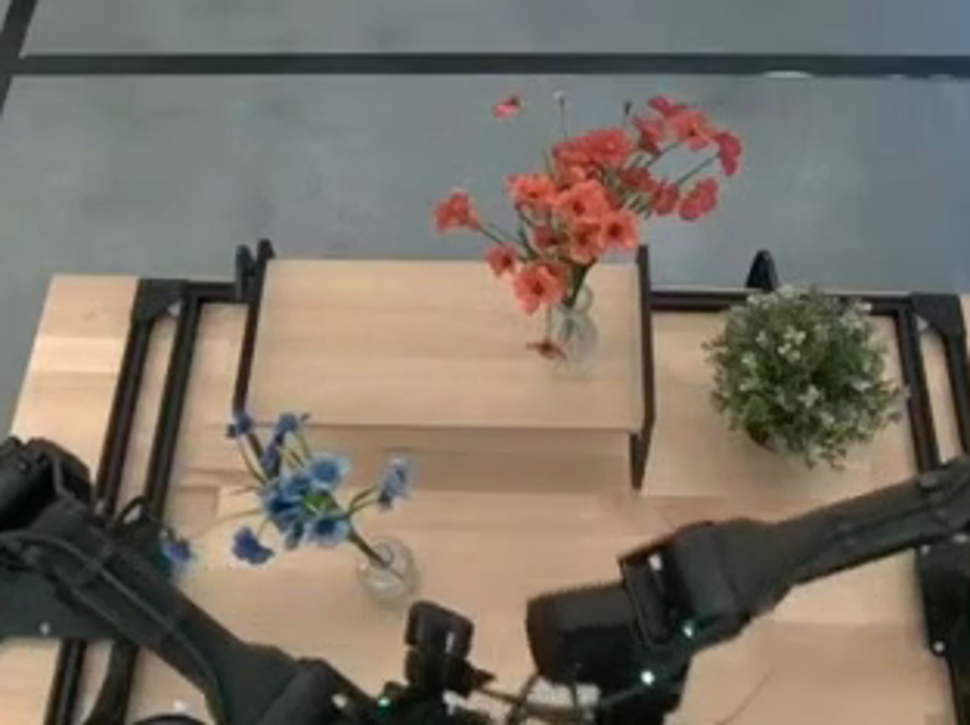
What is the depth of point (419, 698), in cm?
76.2
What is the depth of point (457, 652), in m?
0.751
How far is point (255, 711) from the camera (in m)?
0.626
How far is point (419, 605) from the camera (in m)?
0.772
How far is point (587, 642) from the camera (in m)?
0.692
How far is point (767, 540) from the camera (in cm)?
66.7
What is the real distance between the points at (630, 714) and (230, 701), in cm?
31.3
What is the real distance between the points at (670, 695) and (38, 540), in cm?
47.1
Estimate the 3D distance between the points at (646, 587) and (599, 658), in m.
0.061
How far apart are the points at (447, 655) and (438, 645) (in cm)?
1.1
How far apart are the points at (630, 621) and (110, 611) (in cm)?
34.7
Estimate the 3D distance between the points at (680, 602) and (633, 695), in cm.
13.4
